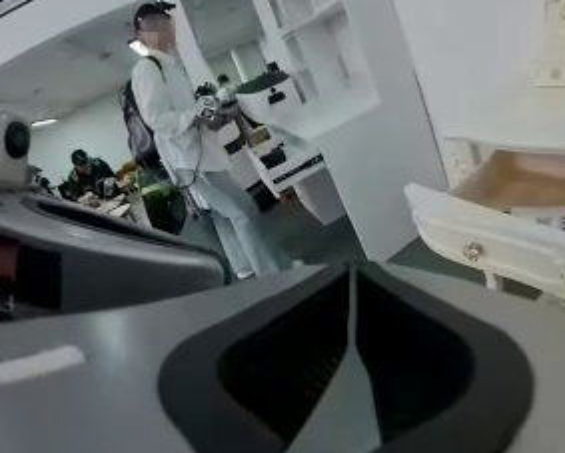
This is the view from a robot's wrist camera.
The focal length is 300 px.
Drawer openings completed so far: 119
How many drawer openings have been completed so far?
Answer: 119 drawer openings
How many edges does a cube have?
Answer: 12 edges
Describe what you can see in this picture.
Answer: A tilted view over a grey and black device shows a person in a white shirt and dark cap standing by white furniture, an open white drawer on the right, and people in the background.
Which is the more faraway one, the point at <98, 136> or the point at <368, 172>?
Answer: the point at <98, 136>
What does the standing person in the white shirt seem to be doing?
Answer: Holding or operating a handheld device
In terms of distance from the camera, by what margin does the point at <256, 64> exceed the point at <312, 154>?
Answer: 3.13 meters
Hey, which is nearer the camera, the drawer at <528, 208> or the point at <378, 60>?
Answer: the drawer at <528, 208>
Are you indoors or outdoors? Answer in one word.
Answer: Indoors
